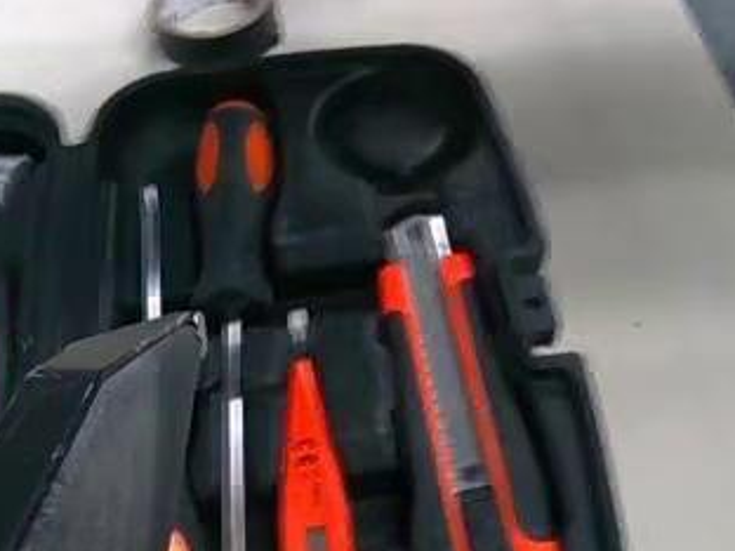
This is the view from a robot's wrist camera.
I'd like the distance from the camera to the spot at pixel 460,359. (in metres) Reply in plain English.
Relative to the camera, the spot at pixel 460,359 sits at a depth of 0.262m.

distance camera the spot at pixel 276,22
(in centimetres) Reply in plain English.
The spot at pixel 276,22 lies at roughly 38.0cm from the camera.

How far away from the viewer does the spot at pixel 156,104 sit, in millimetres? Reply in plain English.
Relative to the camera, the spot at pixel 156,104 sits at a depth of 334mm.

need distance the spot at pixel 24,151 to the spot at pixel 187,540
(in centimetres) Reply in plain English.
The distance of the spot at pixel 24,151 from the spot at pixel 187,540 is about 16.3cm.

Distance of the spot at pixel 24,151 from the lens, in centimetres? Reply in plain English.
The range from the camera to the spot at pixel 24,151 is 33.2cm.

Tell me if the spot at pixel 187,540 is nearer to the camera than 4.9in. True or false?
False

